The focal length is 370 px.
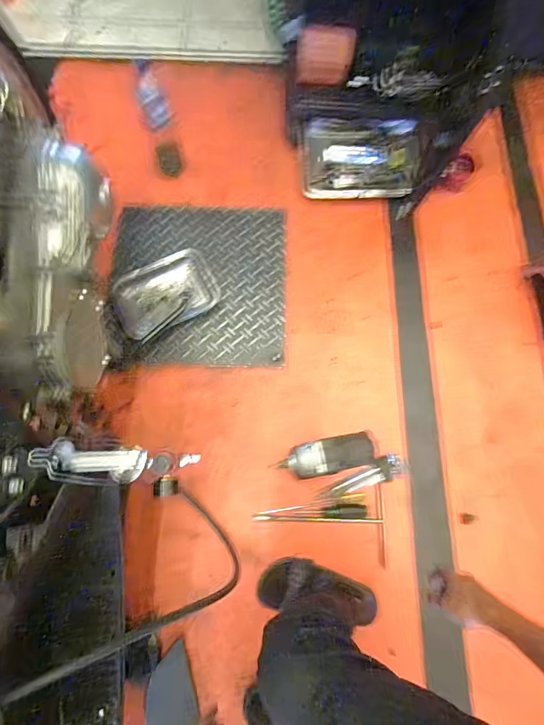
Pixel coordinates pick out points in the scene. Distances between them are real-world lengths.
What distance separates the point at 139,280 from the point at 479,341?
96.2 cm

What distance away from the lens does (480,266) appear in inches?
41.99

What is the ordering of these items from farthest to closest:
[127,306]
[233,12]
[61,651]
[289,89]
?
[233,12] > [289,89] > [127,306] > [61,651]

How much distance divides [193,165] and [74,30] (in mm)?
646

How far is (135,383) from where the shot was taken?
944mm

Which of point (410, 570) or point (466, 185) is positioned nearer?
point (410, 570)

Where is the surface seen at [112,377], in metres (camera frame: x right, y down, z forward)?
(-0.395, 0.037, 0.922)

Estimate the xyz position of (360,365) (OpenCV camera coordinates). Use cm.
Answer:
(23.2, 0.8, 97.2)

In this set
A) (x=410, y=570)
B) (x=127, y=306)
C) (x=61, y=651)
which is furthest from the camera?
(x=127, y=306)

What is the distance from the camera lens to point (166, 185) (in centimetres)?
115.9

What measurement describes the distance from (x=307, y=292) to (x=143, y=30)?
1.22 m

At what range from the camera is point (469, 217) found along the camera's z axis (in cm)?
109.1

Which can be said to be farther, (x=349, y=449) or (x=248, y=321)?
(x=248, y=321)

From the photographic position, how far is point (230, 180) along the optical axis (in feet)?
3.84

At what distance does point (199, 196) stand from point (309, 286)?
46.2 centimetres

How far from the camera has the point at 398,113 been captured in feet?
3.78

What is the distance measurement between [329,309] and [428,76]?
749mm

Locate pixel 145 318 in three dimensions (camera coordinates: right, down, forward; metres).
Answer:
(-0.338, -0.118, 0.994)

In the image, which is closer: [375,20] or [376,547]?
[376,547]

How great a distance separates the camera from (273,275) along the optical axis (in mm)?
1061

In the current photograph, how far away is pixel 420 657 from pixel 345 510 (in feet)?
1.07

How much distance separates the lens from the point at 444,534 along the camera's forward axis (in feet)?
2.96

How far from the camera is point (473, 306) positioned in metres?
1.05
